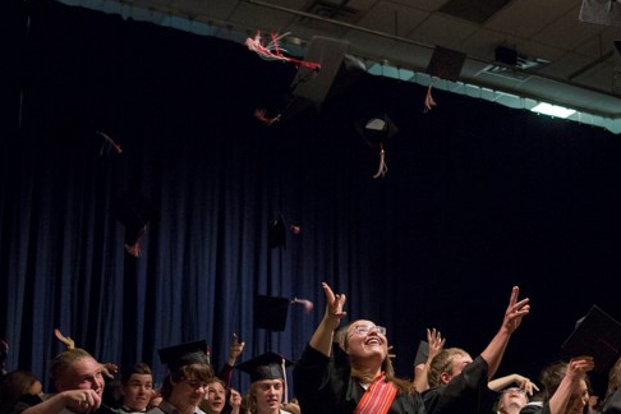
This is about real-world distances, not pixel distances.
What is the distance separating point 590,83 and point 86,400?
8.10 meters

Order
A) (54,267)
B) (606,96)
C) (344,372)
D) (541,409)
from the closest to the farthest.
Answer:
1. (344,372)
2. (541,409)
3. (54,267)
4. (606,96)

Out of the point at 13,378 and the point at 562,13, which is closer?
the point at 13,378

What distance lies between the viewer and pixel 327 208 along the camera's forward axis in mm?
8588

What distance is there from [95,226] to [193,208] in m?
0.87

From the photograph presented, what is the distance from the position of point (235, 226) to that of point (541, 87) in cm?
439

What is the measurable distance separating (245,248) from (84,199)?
1429mm

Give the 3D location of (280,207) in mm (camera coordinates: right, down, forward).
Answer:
(-274, 12, 8333)

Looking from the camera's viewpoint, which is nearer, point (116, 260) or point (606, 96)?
point (116, 260)

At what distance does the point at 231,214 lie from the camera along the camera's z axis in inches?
318

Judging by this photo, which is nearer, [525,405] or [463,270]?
[525,405]

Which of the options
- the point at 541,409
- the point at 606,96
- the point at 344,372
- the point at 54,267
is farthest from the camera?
the point at 606,96

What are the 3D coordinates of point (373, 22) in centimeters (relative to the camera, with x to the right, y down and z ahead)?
(64, -183, 886)

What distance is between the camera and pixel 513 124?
9.90m

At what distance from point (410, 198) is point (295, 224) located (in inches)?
54.8

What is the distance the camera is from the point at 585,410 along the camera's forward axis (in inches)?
164

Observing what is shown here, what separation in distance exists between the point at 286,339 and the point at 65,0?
3715 mm

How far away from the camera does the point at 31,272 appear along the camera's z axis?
281 inches

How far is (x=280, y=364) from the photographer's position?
4502mm

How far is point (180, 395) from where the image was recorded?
412cm

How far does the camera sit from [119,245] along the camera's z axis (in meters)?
7.53

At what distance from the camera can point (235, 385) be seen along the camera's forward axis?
744 cm

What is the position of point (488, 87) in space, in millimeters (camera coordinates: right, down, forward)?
(2059, -1379, 10070)
